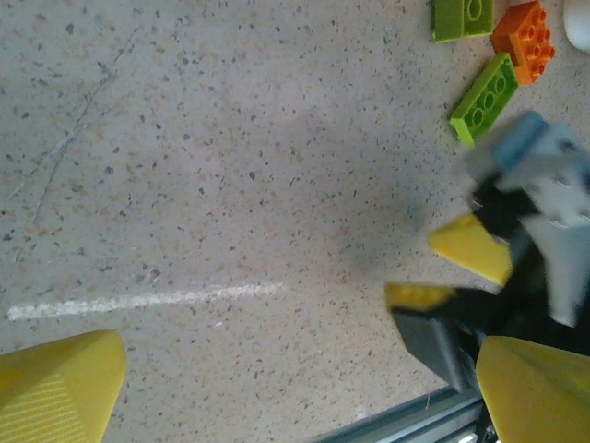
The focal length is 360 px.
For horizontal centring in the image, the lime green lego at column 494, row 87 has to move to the left.
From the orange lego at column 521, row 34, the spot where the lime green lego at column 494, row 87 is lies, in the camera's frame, 1.5 cm to the left, 3.5 cm down and 0.6 cm forward.
